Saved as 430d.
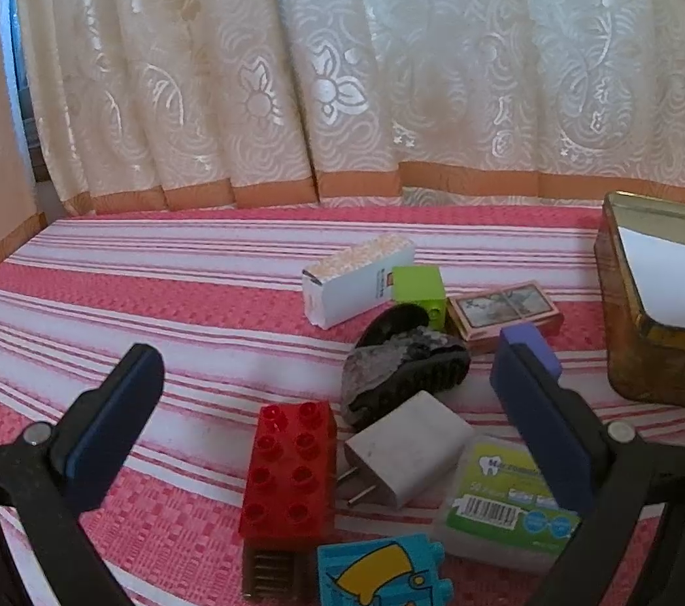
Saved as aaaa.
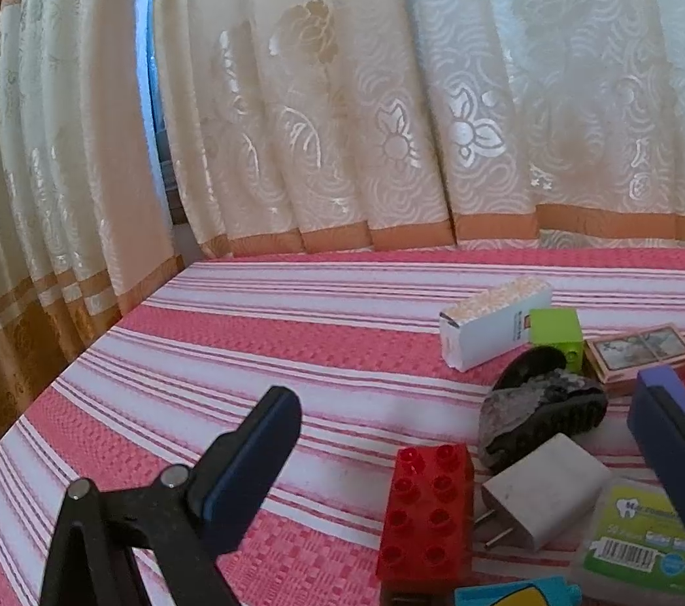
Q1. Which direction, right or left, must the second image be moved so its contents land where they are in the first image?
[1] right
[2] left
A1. [2]

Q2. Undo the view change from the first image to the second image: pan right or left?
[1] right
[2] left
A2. [1]

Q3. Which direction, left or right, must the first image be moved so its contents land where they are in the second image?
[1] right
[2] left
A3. [1]

